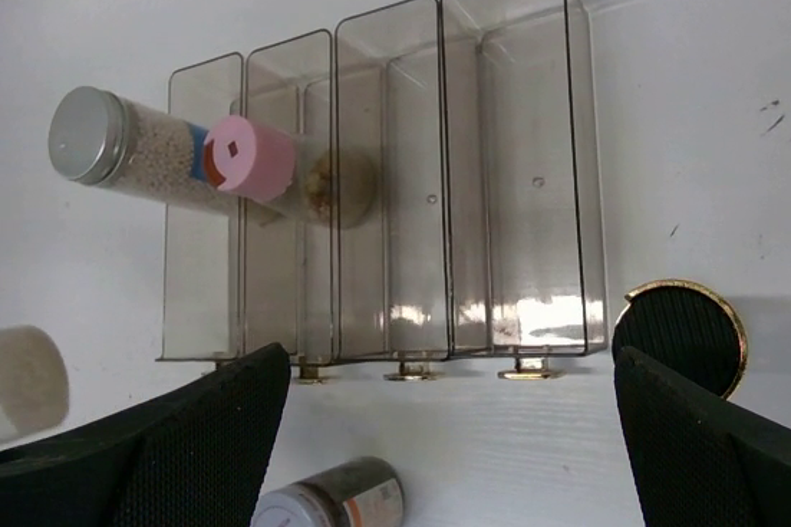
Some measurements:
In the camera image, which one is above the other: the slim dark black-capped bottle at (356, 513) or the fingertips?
The fingertips

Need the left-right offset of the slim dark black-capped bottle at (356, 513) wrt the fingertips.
Left 6.6 cm

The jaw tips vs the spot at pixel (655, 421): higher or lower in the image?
Higher

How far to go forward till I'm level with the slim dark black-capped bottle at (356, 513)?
3.5 cm

